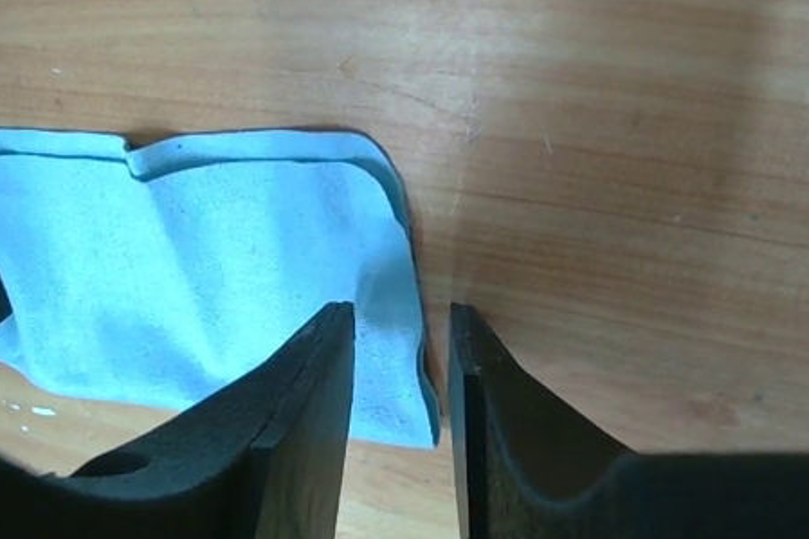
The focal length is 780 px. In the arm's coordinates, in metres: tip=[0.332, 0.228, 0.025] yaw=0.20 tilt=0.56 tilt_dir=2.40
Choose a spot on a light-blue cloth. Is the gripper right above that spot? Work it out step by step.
Light-blue cloth: pixel (170, 249)
Spot straight below the gripper: (408, 313)
Error right in the picture: about -0.055 m
Error up in the picture: about 0.005 m
Picture right, in the arm's axes = (cos(yaw), sin(yaw)) = (cos(0.20), sin(0.20)) = (0.980, 0.199)
Picture up, in the arm's axes = (-sin(yaw), cos(yaw)) = (-0.199, 0.980)
Move = error right * picture right + error up * picture up = -0.055 * (0.980, 0.199) + 0.005 * (-0.199, 0.980) = (-0.055, -0.006) m
Target = tip + move = (0.332, 0.228) + (-0.055, -0.006) = (0.277, 0.222) m
Length of the move = sqrt((-0.055)^2 + (-0.006)^2) = 0.055 m
Lined up (within 0.02 m)? 0.055 >= 0.02, so no
